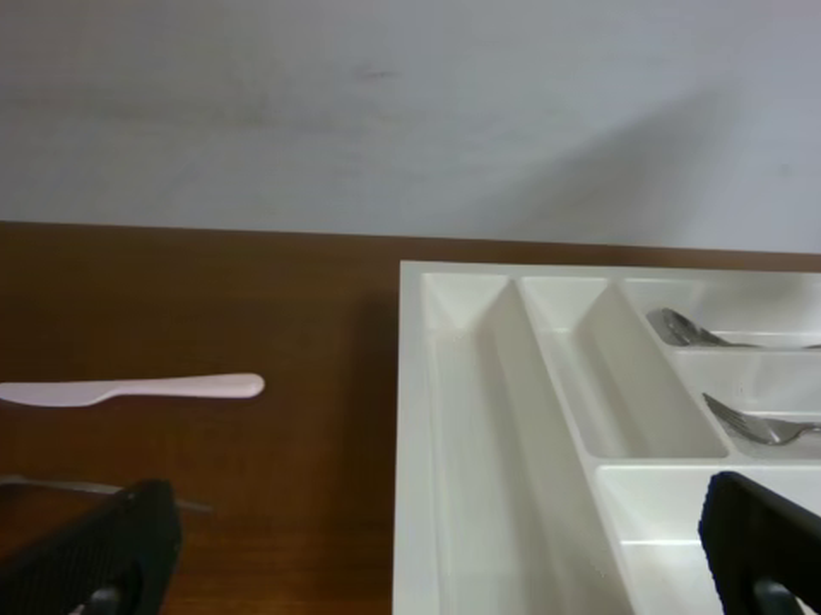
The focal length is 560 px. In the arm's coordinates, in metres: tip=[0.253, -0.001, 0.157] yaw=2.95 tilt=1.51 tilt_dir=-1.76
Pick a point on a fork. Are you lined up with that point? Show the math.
Fork: pixel (775, 433)
Where the gripper would land, going straight down: below the picture
Offset right in the picture ~ 0.231 m
Offset up in the picture ~ 0.212 m
Picture right, in the arm's axes = (cos(yaw), sin(yaw)) = (cos(2.95), sin(2.95)) = (-0.982, 0.190)
Picture up, in the arm's axes = (-sin(yaw), cos(yaw)) = (-0.190, -0.982)
Move = offset right * picture right + offset up * picture up = 0.231 * (-0.982, 0.190) + 0.212 * (-0.190, -0.982) = (-0.267, -0.164) m
Goal = tip + move = (0.253, -0.001) + (-0.267, -0.164) = (-0.014, -0.165) m
Length of the move = sqrt((-0.267)**2 + (-0.164)**2) = 0.313 m
Lined up (within 0.02 m)? 0.313 >= 0.02, so no
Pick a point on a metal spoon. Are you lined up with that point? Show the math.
Metal spoon: pixel (688, 332)
Where the gripper would land, going straight down: below the picture
Offset right in the picture ~ 0.207 m
Offset up in the picture ~ 0.314 m
Picture right, in the arm's axes = (cos(yaw), sin(yaw)) = (cos(2.95), sin(2.95)) = (-0.982, 0.190)
Picture up, in the arm's axes = (-sin(yaw), cos(yaw)) = (-0.190, -0.982)
Move = offset right * picture right + offset up * picture up = 0.207 * (-0.982, 0.190) + 0.314 * (-0.190, -0.982) = (-0.263, -0.269) m
Goal = tip + move = (0.253, -0.001) + (-0.263, -0.269) = (-0.010, -0.270) m
Length of the move = sqrt((-0.263)**2 + (-0.269)**2) = 0.376 m
Lined up (within 0.02 m)? 0.376 >= 0.02, so no
